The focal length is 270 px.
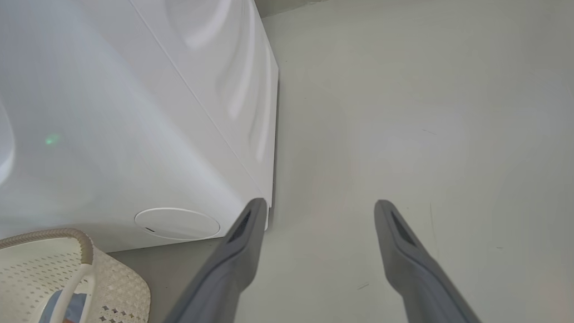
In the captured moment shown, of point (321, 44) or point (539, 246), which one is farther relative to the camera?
point (321, 44)

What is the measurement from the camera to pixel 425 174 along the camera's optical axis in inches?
15.05

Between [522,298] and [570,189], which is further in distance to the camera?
[570,189]

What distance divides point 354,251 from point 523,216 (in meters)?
0.216

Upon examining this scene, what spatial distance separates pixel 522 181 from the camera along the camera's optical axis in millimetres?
329

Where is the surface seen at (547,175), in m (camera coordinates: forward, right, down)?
(0.323, 0.348, 0.018)

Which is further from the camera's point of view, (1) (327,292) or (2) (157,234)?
(2) (157,234)

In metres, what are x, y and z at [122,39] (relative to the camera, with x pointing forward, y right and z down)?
(0.188, -0.108, -0.081)

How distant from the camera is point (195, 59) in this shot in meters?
0.274

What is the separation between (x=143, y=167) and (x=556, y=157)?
0.510m

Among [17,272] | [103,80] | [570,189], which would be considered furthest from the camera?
[17,272]

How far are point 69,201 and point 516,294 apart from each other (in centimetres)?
50.8

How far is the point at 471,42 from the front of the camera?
20.06 inches

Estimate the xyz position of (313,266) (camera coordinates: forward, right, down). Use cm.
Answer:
(36.0, 3.8, 13.9)

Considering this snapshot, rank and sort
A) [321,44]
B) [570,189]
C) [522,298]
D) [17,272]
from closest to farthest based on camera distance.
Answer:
1. [522,298]
2. [570,189]
3. [17,272]
4. [321,44]

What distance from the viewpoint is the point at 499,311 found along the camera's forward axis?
0.865 ft

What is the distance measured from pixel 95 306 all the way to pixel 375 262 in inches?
12.72

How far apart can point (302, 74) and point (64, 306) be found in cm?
54.2

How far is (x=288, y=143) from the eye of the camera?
1.656 ft

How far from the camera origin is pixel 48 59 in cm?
18.0

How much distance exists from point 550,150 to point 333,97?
358 mm

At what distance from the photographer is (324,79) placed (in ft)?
1.909

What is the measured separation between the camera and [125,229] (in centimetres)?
38.2
